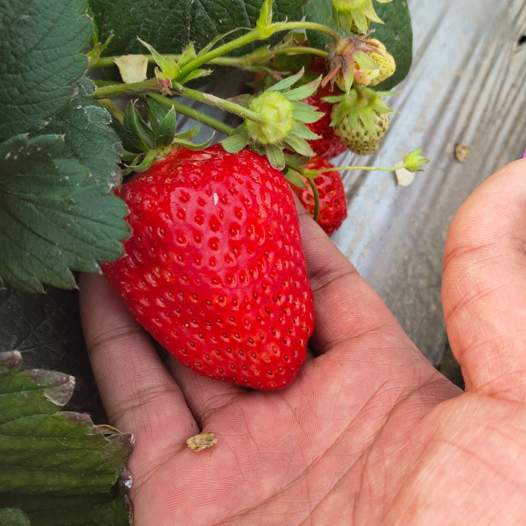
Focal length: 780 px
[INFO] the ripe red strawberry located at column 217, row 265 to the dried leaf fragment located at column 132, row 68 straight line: 64 mm
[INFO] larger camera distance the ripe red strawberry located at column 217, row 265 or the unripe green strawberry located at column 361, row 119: the unripe green strawberry
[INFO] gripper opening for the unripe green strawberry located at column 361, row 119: 18 mm
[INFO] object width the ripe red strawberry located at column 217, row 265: 49 mm
